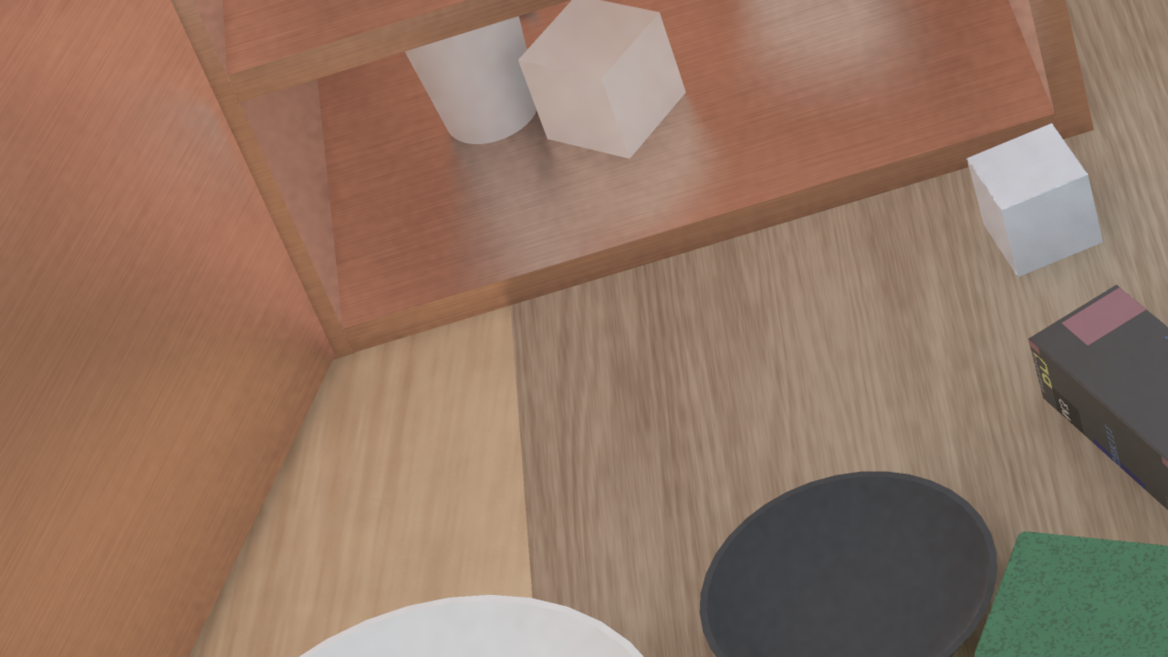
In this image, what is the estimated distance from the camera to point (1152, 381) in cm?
123.1

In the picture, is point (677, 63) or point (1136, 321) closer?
point (1136, 321)

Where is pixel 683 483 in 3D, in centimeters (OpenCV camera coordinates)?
(4.2, 6.6, 131.6)

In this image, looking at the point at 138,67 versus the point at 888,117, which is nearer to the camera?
the point at 138,67

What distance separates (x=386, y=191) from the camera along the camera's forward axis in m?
1.494

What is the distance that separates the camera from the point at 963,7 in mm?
1472

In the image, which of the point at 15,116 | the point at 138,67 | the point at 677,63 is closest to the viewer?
the point at 15,116

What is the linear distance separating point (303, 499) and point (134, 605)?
0.122 meters

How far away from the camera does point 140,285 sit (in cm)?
127.8

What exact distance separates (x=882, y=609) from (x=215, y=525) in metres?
0.301

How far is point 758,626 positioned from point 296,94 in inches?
16.06

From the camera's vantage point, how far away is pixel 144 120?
1279 mm

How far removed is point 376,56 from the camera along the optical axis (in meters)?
1.331

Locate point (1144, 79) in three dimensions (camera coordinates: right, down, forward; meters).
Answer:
(0.259, -0.115, 1.422)

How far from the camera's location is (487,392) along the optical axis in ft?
4.572

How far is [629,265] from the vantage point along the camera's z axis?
1.425 m

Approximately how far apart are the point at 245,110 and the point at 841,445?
29.7cm
